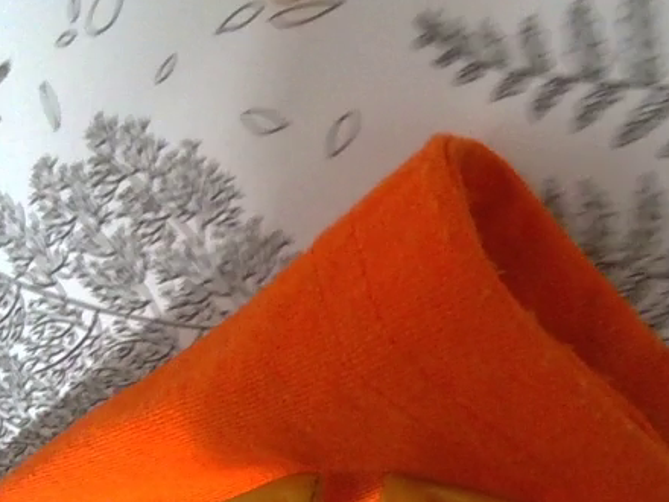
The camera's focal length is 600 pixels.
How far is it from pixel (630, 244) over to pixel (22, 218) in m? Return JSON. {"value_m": 0.102}
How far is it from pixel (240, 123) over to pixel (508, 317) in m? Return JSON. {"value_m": 0.047}
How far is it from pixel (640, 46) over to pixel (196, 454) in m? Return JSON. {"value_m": 0.082}
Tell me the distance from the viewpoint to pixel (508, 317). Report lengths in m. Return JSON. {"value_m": 0.068}
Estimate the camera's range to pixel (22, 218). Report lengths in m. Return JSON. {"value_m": 0.111}
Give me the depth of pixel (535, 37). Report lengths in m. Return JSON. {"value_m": 0.068}
